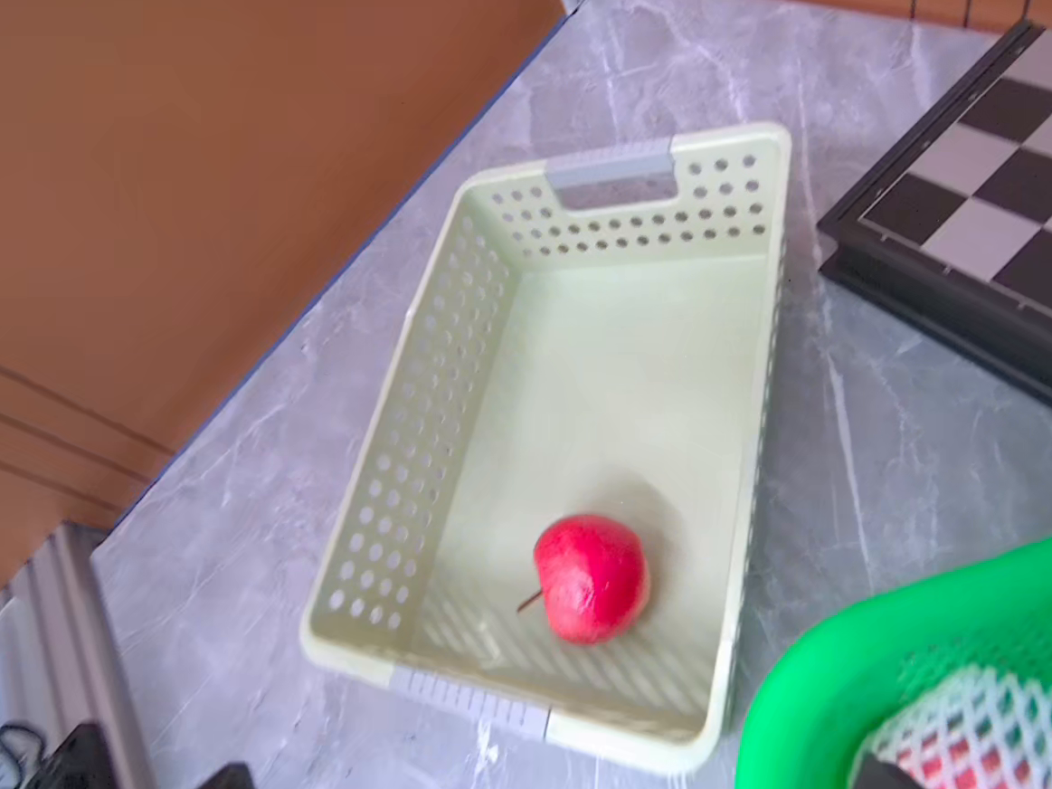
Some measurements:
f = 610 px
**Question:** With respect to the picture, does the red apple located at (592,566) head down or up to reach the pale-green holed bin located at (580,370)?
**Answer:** Up.

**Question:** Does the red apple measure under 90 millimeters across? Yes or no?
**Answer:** Yes.

